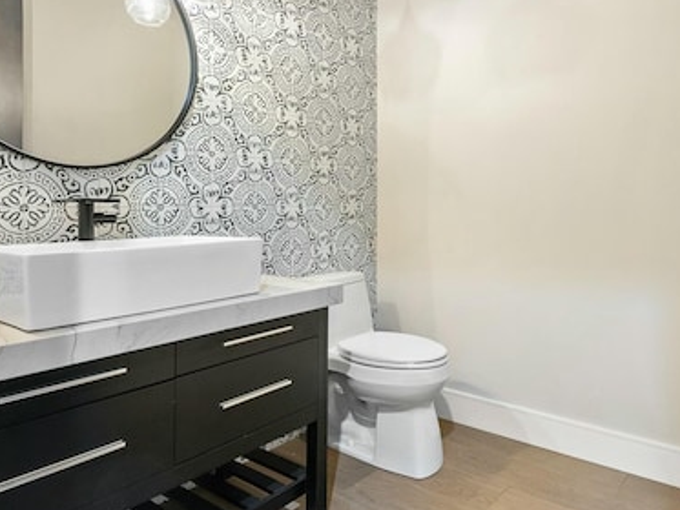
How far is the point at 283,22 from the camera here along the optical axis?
229 cm

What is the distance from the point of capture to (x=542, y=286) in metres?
2.35

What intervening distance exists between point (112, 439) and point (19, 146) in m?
0.90

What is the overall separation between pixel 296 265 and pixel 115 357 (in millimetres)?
1188

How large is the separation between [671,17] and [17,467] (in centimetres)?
248

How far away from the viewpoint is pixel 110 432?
1.34 meters

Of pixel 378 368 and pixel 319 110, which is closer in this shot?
pixel 378 368

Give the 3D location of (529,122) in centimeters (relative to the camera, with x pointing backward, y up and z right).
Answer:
(-231, 61, 87)

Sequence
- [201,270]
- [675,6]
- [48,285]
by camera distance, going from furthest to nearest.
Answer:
[675,6]
[201,270]
[48,285]

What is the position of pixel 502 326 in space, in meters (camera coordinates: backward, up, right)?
(-2.50, -0.34, 0.78)

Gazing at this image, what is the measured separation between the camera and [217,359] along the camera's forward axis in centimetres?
155

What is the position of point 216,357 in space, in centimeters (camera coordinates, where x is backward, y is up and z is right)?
(-154, -28, -34)

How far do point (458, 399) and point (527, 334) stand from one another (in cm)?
51

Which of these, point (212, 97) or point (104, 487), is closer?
point (104, 487)

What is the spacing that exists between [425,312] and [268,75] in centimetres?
141

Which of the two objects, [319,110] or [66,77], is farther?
[319,110]

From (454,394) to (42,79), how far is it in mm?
2181

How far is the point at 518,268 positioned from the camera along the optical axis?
7.94 feet

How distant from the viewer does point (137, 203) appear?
6.17 feet

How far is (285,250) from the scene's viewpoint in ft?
7.88

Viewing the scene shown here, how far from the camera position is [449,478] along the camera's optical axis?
85.6 inches

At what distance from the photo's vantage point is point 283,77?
7.60 ft

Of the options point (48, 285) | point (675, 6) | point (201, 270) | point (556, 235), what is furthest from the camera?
point (556, 235)
